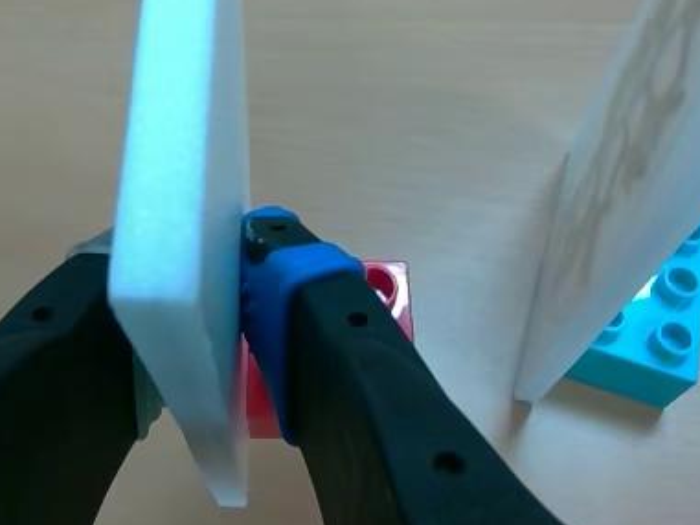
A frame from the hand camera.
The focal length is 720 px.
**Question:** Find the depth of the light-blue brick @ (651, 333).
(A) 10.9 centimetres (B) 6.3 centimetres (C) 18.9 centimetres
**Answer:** C

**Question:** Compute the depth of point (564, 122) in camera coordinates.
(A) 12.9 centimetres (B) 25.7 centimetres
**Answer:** B

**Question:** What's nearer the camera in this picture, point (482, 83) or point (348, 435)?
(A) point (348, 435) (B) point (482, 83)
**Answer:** A

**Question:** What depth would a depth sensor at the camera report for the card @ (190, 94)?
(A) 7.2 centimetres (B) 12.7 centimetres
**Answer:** A

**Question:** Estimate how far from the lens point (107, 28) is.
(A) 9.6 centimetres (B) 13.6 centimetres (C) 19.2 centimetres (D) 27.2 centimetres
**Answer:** D

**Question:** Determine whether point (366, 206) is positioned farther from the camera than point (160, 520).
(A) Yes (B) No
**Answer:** A

